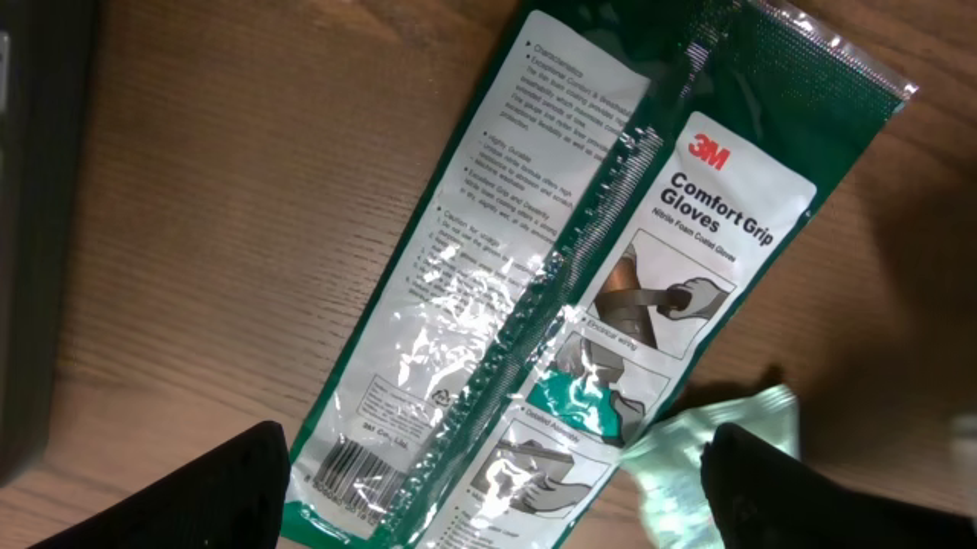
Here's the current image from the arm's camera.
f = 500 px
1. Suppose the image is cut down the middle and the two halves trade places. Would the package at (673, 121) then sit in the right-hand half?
no
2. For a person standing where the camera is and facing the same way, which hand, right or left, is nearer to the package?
right
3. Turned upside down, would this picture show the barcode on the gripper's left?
no
